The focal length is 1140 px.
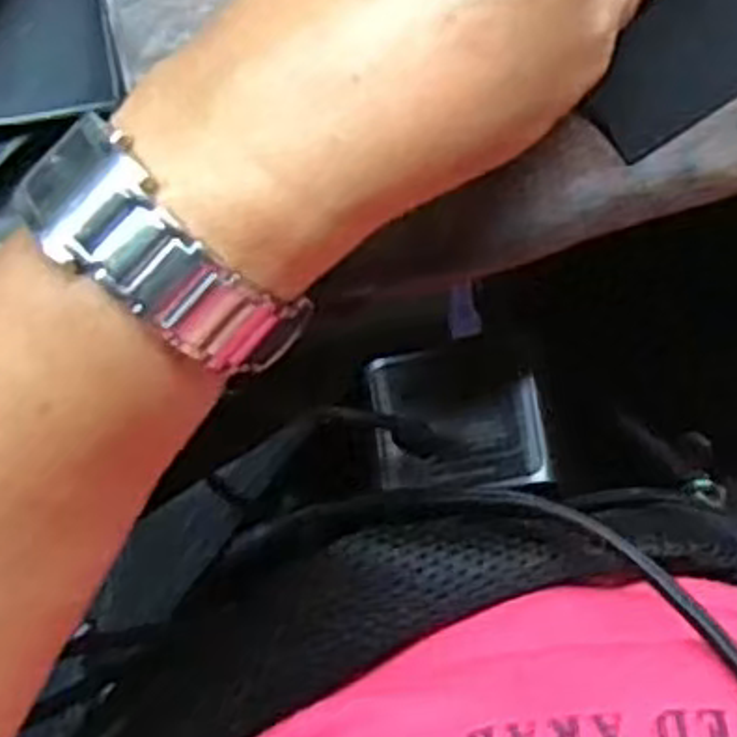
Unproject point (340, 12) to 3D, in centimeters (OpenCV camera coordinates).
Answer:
(-0.5, -6.1, 19.2)

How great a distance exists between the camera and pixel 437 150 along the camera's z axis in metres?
0.20

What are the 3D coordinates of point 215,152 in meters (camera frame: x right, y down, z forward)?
(-0.026, -0.037, 0.192)

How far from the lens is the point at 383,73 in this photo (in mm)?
189

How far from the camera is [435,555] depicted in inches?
11.70

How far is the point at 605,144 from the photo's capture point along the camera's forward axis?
27.3cm

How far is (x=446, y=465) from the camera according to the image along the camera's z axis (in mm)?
330

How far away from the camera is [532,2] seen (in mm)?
198

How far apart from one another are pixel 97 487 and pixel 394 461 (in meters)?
0.13

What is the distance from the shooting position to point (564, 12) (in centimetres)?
20.5

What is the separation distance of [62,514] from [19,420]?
2.1cm

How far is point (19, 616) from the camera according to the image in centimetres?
22.0

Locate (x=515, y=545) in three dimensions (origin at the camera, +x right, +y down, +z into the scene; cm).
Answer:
(3.8, 4.5, 30.0)

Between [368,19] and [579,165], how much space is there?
0.10 metres

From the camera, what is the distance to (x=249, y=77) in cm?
19.2

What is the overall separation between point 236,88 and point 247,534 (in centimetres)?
18.5
